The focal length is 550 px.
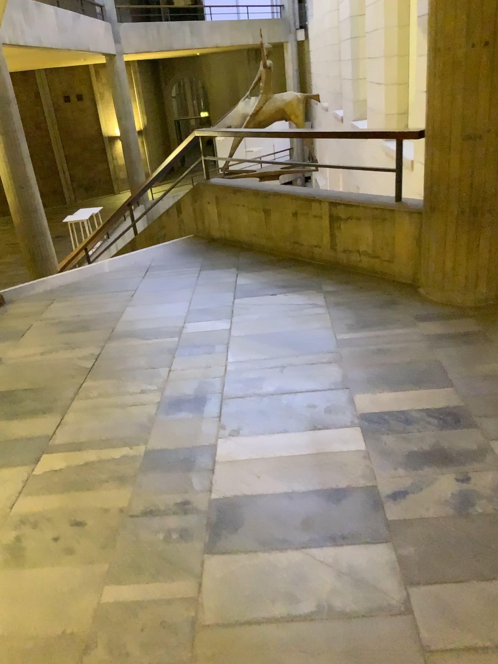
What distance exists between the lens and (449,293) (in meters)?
3.24

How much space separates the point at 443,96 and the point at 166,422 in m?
2.16

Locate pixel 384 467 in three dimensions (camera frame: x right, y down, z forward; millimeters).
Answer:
(505, 527, 2047)

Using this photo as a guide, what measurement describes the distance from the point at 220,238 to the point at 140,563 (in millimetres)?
3541

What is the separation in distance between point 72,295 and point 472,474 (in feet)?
10.4

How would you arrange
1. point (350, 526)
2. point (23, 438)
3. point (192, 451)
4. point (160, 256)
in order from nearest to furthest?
point (350, 526) < point (192, 451) < point (23, 438) < point (160, 256)

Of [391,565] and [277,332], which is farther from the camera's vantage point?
[277,332]

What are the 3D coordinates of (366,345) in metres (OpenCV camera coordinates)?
(0.63, 0.11, 2.93)

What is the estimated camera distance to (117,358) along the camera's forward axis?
3.12 m

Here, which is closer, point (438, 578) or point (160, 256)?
point (438, 578)

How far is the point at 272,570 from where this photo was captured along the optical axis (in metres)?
1.68

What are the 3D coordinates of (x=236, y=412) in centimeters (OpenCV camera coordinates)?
(-5, 39, 248)

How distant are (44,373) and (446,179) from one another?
96.2 inches

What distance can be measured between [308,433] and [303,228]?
2.26m

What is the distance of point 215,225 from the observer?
196 inches

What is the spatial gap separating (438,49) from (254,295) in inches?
70.2

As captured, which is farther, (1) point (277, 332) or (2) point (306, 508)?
(1) point (277, 332)

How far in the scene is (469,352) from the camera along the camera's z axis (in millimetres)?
2727

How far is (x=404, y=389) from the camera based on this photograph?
2.50 metres

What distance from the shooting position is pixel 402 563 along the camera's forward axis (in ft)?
5.41

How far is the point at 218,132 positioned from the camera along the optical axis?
15.9ft

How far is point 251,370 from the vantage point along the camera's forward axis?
281 centimetres

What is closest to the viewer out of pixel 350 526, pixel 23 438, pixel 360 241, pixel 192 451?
pixel 350 526
